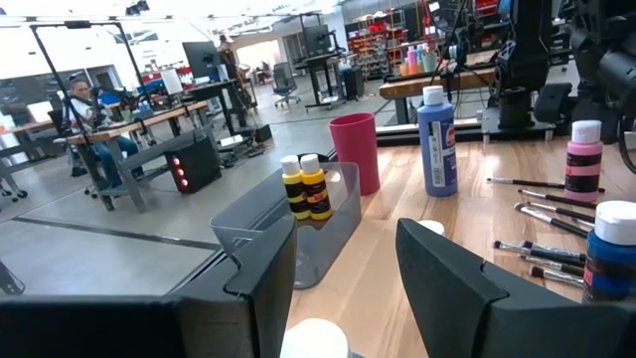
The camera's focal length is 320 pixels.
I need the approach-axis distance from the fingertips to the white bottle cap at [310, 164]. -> Roughly 32.5 cm.
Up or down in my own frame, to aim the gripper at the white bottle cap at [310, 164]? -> For pointing at the white bottle cap at [310, 164], the required vertical shift in the end effector's frame is down.
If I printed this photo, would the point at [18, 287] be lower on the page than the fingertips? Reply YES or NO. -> YES.
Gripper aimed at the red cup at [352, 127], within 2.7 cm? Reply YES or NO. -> NO.
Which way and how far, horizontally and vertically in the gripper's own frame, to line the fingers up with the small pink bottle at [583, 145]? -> The gripper should go 30.2 cm right and 3.3 cm down.
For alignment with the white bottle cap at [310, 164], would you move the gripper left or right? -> Pretty sure it's left.
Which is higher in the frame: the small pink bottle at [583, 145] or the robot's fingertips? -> The small pink bottle at [583, 145] is higher in the frame.
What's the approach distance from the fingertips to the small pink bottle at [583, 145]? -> Close to 27.6 cm.
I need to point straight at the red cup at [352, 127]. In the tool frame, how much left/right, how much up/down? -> The in-plane displacement from the gripper axis to the red cup at [352, 127] amounts to 3.9 cm right and 3.8 cm down.
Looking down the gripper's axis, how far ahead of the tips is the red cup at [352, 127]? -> About 41.1 cm along the axis.
